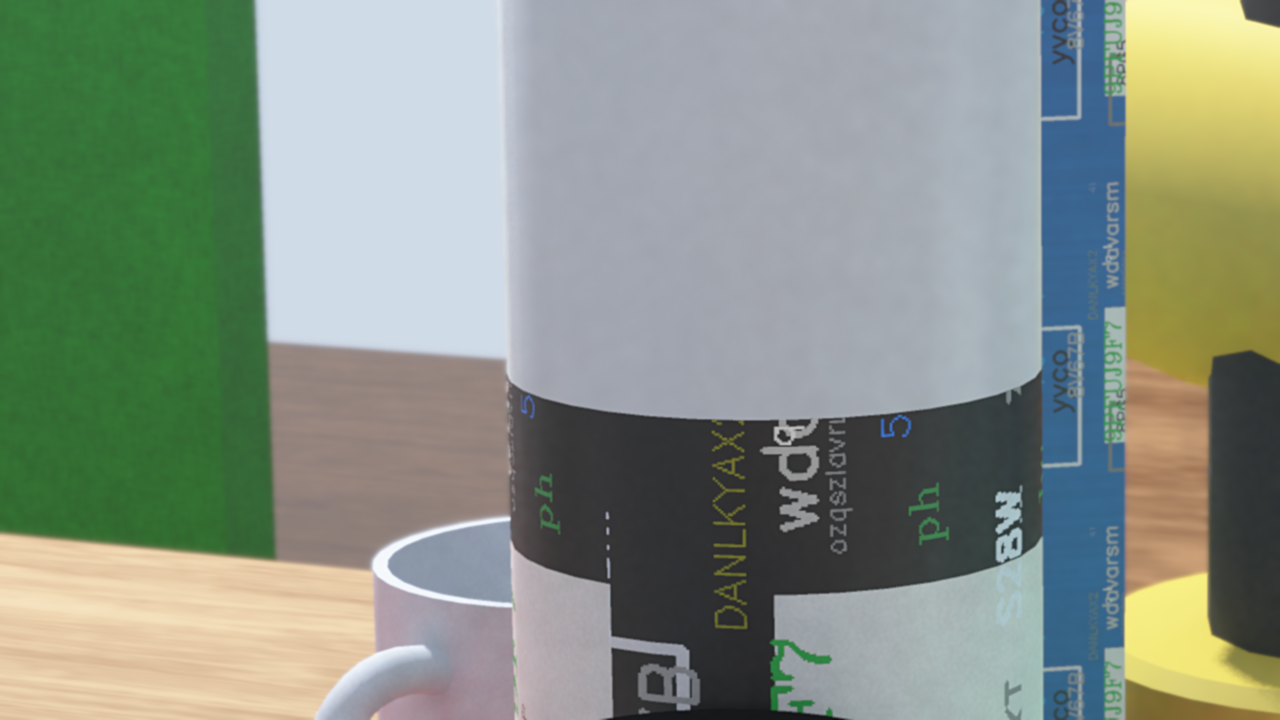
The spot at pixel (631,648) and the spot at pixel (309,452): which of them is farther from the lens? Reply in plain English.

Farther: the spot at pixel (309,452)

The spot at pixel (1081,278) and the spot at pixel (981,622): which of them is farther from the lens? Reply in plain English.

Farther: the spot at pixel (1081,278)

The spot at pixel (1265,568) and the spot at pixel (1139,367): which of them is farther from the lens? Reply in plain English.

Farther: the spot at pixel (1139,367)

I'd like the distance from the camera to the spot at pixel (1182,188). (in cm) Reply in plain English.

Looks like 97.9 cm.

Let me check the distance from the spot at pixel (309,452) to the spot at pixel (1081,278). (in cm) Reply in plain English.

I'd say 462.8 cm.

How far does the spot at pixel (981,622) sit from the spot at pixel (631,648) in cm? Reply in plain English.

My estimate is 5.6 cm.

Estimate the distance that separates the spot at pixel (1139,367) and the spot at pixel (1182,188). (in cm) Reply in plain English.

Looks like 189.4 cm.

